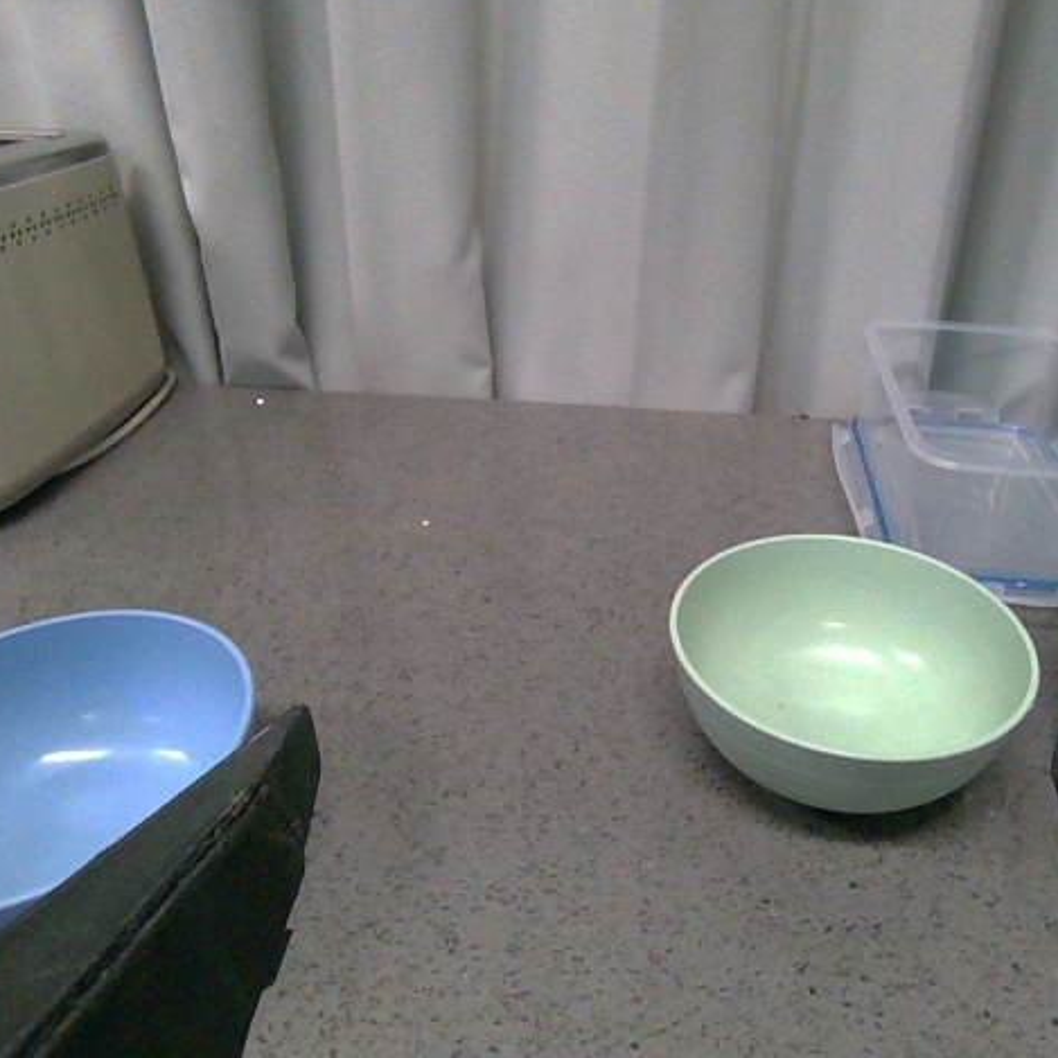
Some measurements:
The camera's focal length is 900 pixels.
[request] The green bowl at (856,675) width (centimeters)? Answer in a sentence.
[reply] The real-world width of the green bowl at (856,675) is close to 12.7 centimeters.
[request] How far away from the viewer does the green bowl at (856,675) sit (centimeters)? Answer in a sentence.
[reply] From the lens, the green bowl at (856,675) is about 39.4 centimeters away.
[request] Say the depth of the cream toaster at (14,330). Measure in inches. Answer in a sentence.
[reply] From the viewpoint of this photo, the cream toaster at (14,330) is 20.5 inches away.
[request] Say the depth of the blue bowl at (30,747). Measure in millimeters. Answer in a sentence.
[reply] Measured from the camera, the blue bowl at (30,747) is 348 millimeters away.
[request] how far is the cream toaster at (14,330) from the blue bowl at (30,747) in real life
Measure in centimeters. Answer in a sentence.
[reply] The direct distance between the blue bowl at (30,747) and the cream toaster at (14,330) works out to 29.0 centimeters.
